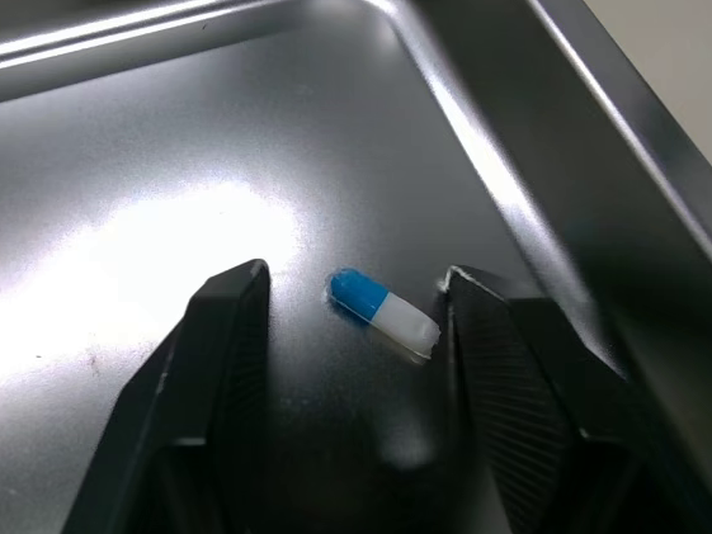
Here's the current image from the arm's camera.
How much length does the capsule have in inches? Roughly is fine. Around 1 inch
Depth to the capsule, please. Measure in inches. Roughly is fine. Around 4 inches
